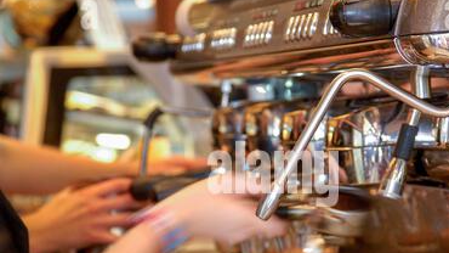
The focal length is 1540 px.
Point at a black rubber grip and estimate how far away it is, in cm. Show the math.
Position in the image: (405, 141)
Edges: (401, 158), (410, 125)
Span in the image = sqrt((410 - 401)**2 + (158 - 125)**2) = 34 px
Actual span ~ 3.0 cm
Depth = focal length * actual span / span in the image = 1540 * 3.0 / 34 = 135.9 cm
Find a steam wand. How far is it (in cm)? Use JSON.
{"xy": [322, 111], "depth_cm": 134.7}
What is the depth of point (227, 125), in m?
1.800
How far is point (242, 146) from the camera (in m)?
1.767
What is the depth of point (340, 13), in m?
1.330
